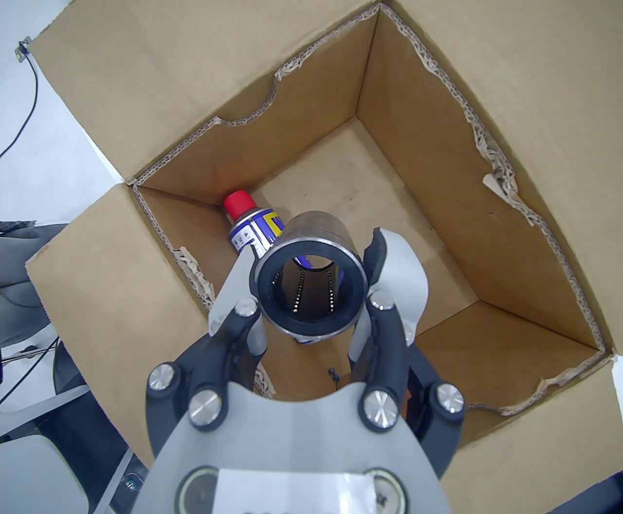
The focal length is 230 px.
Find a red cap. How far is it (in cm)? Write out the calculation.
Position in the image: (239, 202)
Edge pixels: (226, 211), (250, 196)
Span in the image = √((250 − 226)² + (211 − 196)²) = 28 px
Actual span ≈ 3.3 cm
Distance from the camera = focal length × actual span / span in the image = 230 × 3.3 / 28 = 27.1 cm
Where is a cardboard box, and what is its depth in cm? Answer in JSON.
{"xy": [466, 129], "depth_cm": 15.2}
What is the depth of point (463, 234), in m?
0.236
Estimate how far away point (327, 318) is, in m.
0.101
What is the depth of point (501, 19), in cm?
12.1
